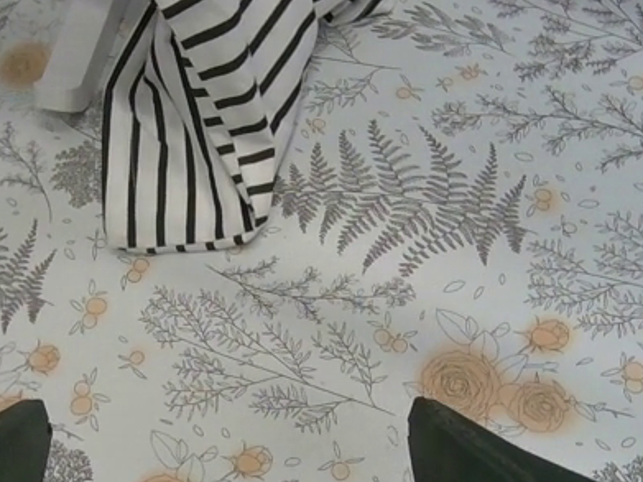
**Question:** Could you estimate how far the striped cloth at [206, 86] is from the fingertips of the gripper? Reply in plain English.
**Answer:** Something like 24 cm.

